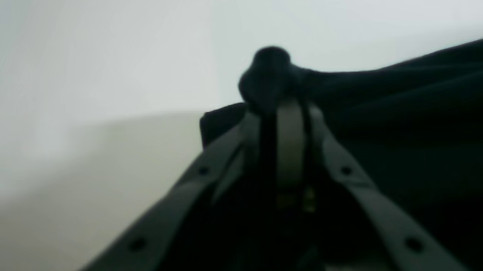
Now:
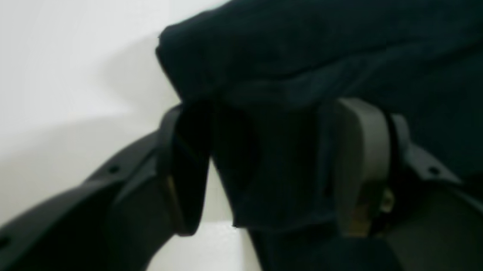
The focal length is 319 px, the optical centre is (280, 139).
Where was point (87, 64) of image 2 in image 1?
[197, 44]
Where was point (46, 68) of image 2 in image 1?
[163, 48]
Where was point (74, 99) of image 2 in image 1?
[183, 74]
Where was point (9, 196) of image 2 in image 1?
[116, 160]
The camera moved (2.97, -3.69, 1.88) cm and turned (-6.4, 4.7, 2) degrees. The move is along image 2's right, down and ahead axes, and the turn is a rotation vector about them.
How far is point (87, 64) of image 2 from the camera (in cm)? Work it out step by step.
In image 1: (197, 44)
Lens distortion: small
Without the rotation = (197, 44) rotated by (6.4, -4.7, -2) degrees = (160, 4)
Parallax in x = 160 - 87 = 73 px
Pixels from centre = 160 - 280 = -120 px
Depth = (focal length × move right - pixels from centre × move ahead) / parallax = (319 × 2.97 - (-120) × 1.88) / 73 = (947.43 - (-225.6)) / 73 = 1173.03 / 73 = 16.1 cm
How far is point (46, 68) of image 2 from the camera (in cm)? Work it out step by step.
In image 1: (163, 48)
Lens distortion: small
Without the rotation = (163, 48) rotated by (6.4, -4.7, -2) degrees = (123, 9)
Parallax in x = 123 - 46 = 77 px
Pixels from centre = 123 - 280 = -157 px
Depth = (focal length × move right - pixels from centre × move ahead) / parallax = (319 × 2.97 - (-157) × 1.88) / 77 = (947.43 - (-295.16)) / 77 = 1242.59 / 77 = 16.1 cm
